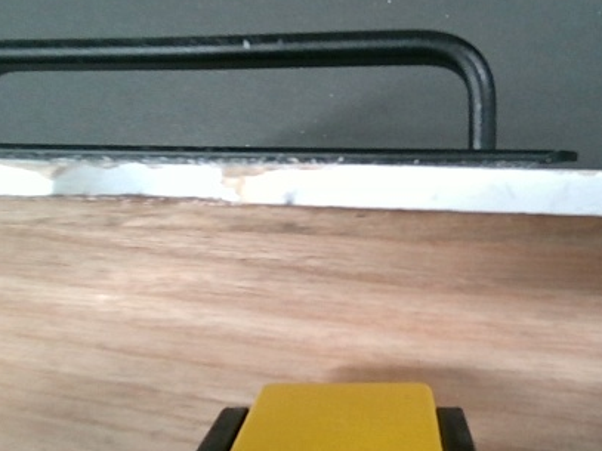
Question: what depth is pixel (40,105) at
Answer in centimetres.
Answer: Estimated at 34.4 cm.

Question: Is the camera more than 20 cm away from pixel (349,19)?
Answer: yep

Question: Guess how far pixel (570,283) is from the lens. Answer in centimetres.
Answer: It's 16.4 cm away.

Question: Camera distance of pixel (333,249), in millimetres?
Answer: The camera is 181 mm from pixel (333,249).

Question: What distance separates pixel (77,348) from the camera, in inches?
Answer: Close to 8.3 in.

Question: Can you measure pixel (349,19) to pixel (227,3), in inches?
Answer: About 2.6 in.

